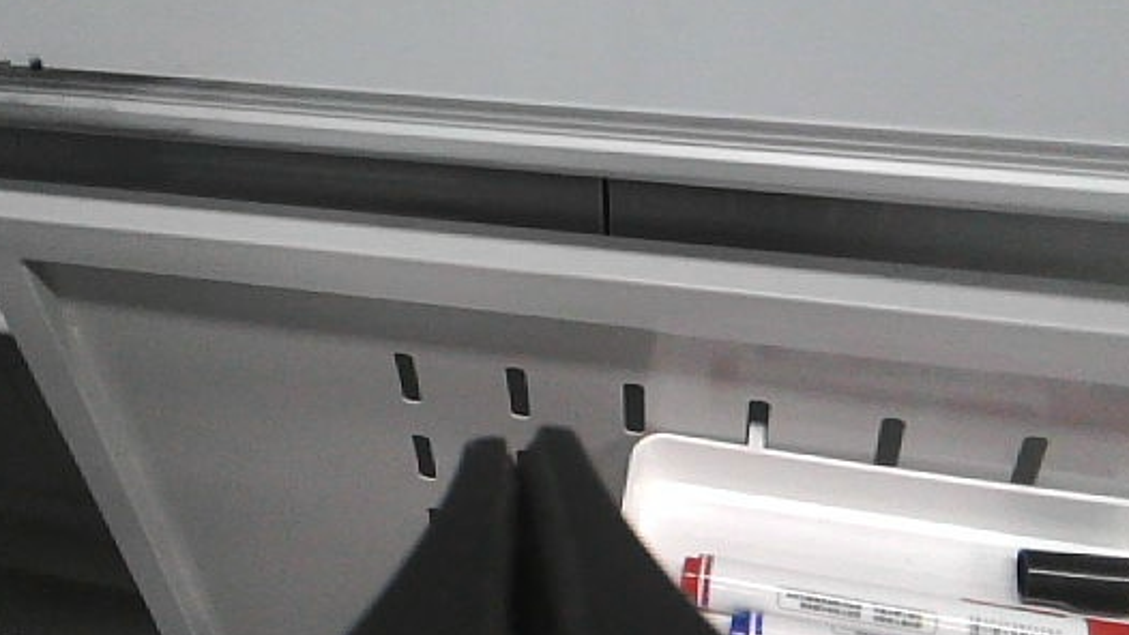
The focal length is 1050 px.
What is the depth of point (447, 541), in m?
0.09
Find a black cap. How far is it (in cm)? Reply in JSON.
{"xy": [1078, 580], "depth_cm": 31.7}
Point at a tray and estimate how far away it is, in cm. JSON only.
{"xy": [846, 518], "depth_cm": 34.7}
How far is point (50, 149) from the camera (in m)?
0.33
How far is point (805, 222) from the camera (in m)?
0.29
